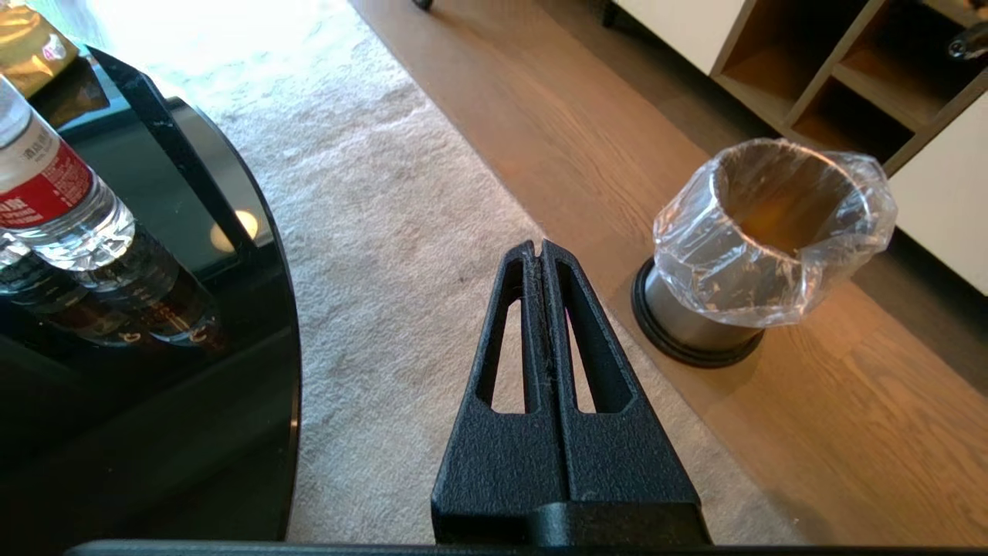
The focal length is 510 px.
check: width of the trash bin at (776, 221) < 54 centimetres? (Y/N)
Y
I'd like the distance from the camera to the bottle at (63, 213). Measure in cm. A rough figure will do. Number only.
33
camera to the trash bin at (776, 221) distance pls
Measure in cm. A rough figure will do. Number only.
74
